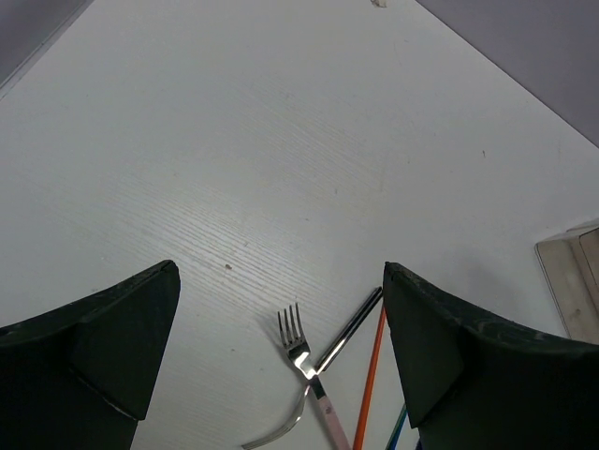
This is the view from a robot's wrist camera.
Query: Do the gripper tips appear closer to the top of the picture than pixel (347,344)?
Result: yes
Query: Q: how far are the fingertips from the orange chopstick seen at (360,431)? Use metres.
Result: 0.303 m
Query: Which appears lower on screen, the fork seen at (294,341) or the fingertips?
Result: the fork seen at (294,341)
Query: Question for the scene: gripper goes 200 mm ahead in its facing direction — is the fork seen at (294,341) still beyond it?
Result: no
